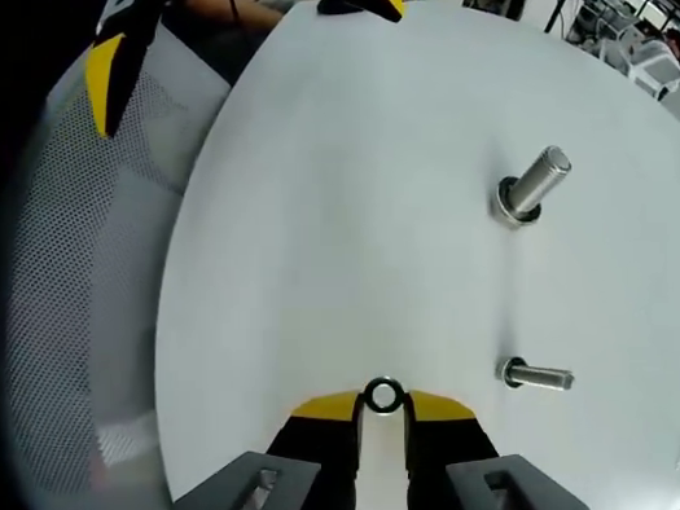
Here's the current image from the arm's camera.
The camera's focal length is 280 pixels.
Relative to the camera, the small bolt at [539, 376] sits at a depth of 9.9 cm.
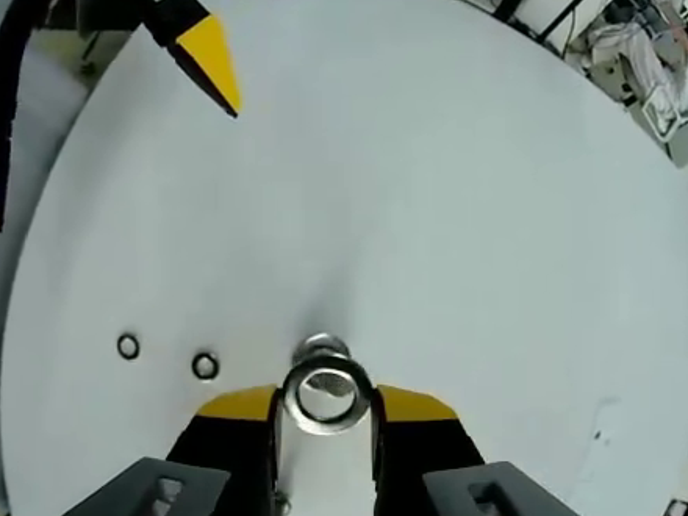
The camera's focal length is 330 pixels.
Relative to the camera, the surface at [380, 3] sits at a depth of 27.9 cm.
